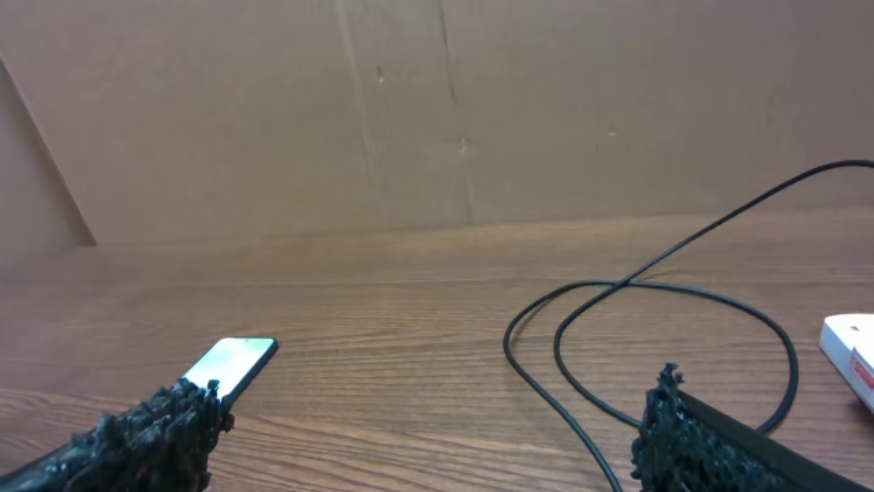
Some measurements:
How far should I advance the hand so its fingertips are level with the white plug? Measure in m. Estimated 0.187 m.
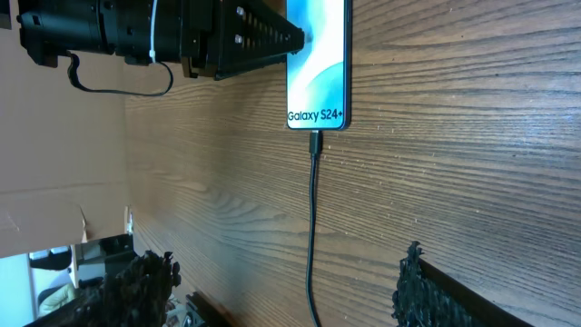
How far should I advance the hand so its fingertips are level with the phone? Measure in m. Estimated 0.207 m.
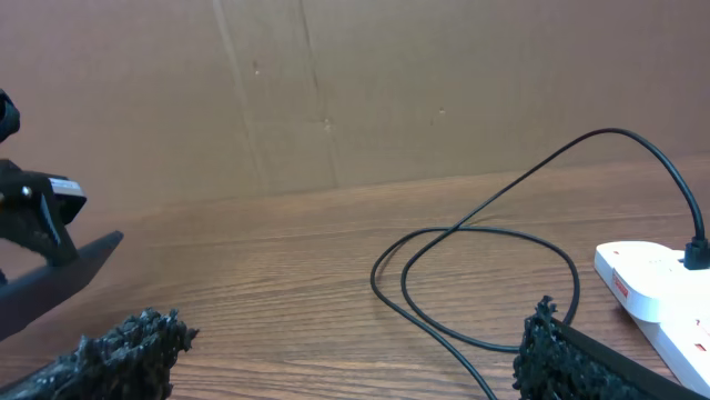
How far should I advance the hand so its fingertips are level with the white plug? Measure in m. Estimated 0.131 m.
